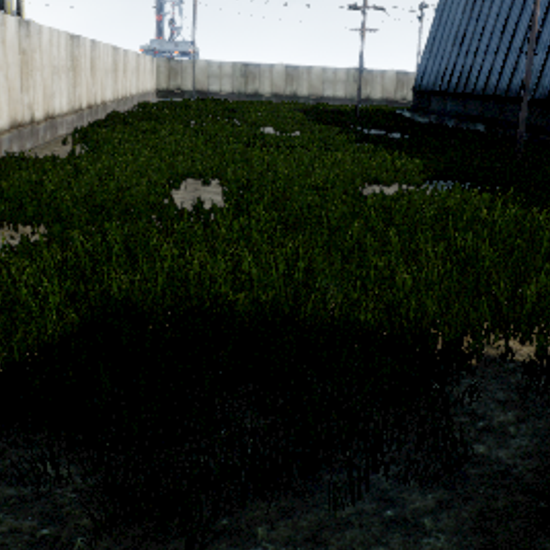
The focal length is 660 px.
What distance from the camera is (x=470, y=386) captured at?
5259 millimetres

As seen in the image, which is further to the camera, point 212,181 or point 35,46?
point 35,46

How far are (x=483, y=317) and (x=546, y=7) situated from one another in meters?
27.8

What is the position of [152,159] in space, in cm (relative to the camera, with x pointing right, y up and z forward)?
(-299, 293, 1634)

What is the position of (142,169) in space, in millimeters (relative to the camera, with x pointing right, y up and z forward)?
(-3068, 2535, 15487)

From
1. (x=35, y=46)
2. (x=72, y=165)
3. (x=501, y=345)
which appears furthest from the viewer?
(x=35, y=46)

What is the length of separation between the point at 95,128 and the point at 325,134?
929 cm

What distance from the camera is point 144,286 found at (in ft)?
24.0

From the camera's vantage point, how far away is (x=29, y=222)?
35.3 feet

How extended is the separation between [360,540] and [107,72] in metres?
33.1

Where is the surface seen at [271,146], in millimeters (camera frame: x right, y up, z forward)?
(-60, 4216, 21055)

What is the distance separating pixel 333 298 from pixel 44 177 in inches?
333

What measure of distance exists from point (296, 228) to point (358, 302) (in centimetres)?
398

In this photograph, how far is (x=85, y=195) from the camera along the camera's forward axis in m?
11.9

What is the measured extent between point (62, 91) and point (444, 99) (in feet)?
82.6

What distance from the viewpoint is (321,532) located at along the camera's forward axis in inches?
154

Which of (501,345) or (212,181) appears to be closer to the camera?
(501,345)

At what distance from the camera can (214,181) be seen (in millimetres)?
16082

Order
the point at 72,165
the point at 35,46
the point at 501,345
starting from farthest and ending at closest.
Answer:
the point at 35,46, the point at 72,165, the point at 501,345

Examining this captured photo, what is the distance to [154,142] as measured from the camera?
2054 cm

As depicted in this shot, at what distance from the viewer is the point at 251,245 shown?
862 cm

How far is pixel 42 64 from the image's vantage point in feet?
68.0
